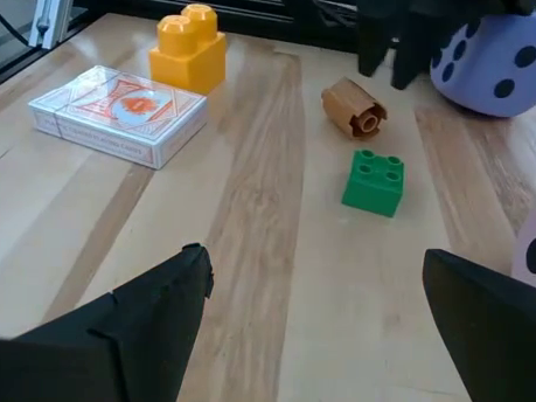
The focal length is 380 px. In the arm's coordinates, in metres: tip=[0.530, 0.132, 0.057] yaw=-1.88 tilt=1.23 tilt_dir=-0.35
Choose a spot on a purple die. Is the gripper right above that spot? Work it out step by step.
Purple die: pixel (501, 60)
Spot straight below the gripper: (289, 372)
Offset right in the picture ≈ 0.163 m
Offset up in the picture ≈ 0.224 m
Picture right, in the arm's axes = (cos(yaw), sin(yaw)) = (cos(-1.88), sin(-1.88)) = (-0.304, -0.953)
Picture up, in the arm's axes = (-sin(yaw), cos(yaw)) = (0.953, -0.304)
Move = offset right × picture right + offset up × picture up = 0.163 × (-0.304, -0.953) + 0.224 × (0.953, -0.304) = (0.164, -0.223) m
Goal = tip + move = (0.530, 0.132) + (0.164, -0.223) = (0.694, -0.091) m
Distance to move = √(0.164² + (-0.223)²) = 0.277 m
Lined up (within 0.02 m)? 0.277 ≥ 0.02, so no
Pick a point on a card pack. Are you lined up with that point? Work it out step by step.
Card pack: pixel (118, 115)
Spot straight below the gripper: (289, 372)
Offset right in the picture ≈ -0.109 m
Offset up in the picture ≈ 0.141 m
Picture right, in the arm's axes = (cos(yaw), sin(yaw)) = (cos(-1.88), sin(-1.88)) = (-0.304, -0.953)
Picture up, in the arm's axes = (-sin(yaw), cos(yaw)) = (0.953, -0.304)
Move = offset right × picture right + offset up × picture up = -0.109 × (-0.304, -0.953) + 0.141 × (0.953, -0.304) = (0.168, 0.061) m
Goal = tip + move = (0.530, 0.132) + (0.168, 0.061) = (0.698, 0.193) m
Distance to move = √(0.168² + 0.061²) = 0.179 m
Lined up (within 0.02 m)? 0.179 ≥ 0.02, so no
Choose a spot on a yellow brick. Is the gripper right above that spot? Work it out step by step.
Yellow brick: pixel (190, 48)
Spot straight below the gripper: (289, 372)
Offset right in the picture ≈ -0.074 m
Offset up in the picture ≈ 0.200 m
Picture right, in the arm's axes = (cos(yaw), sin(yaw)) = (cos(-1.88), sin(-1.88)) = (-0.304, -0.953)
Picture up, in the arm's axes = (-sin(yaw), cos(yaw)) = (0.953, -0.304)
Move = offset right × picture right + offset up × picture up = -0.074 × (-0.304, -0.953) + 0.200 × (0.953, -0.304) = (0.213, 0.010) m
Goal = tip + move = (0.530, 0.132) + (0.213, 0.010) = (0.743, 0.142) m
Distance to move = √(0.213² + 0.010²) = 0.213 m
Lined up (within 0.02 m)? 0.213 ≥ 0.02, so no
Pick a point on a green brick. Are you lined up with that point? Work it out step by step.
Green brick: pixel (374, 181)
Spot straight below the gripper: (289, 372)
Offset right in the picture ≈ 0.047 m
Offset up in the picture ≈ 0.102 m
Picture right, in the arm's axes = (cos(yaw), sin(yaw)) = (cos(-1.88), sin(-1.88)) = (-0.304, -0.953)
Picture up, in the arm's axes = (-sin(yaw), cos(yaw)) = (0.953, -0.304)
Move = offset right × picture right + offset up × picture up = 0.047 × (-0.304, -0.953) + 0.102 × (0.953, -0.304) = (0.083, -0.076) m
Goal = tip + move = (0.530, 0.132) + (0.083, -0.076) = (0.613, 0.056) m
Distance to move = √(0.083² + (-0.076)²) = 0.113 m
Lined up (within 0.02 m)? 0.113 ≥ 0.02, so no
